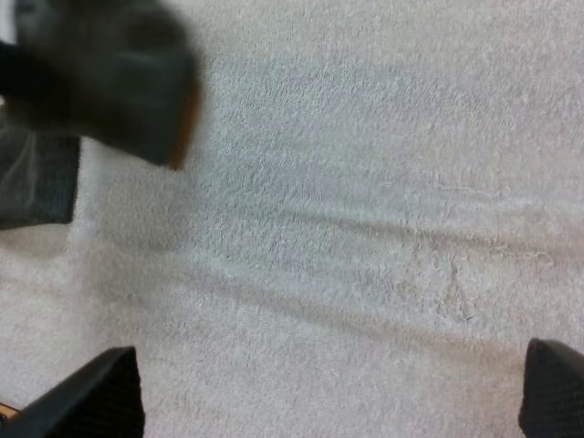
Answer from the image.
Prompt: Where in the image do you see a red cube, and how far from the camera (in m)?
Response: I don't see the red cube anywhere in the frame.

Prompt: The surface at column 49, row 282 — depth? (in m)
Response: 0.495 meters.

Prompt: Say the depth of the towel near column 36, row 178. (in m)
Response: The depth is 0.510 meters.

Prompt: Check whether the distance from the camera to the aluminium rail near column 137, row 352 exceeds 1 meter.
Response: No aluminium rail in view, so I can't say.

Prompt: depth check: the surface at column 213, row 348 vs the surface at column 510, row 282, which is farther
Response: The surface at column 213, row 348 is deeper.

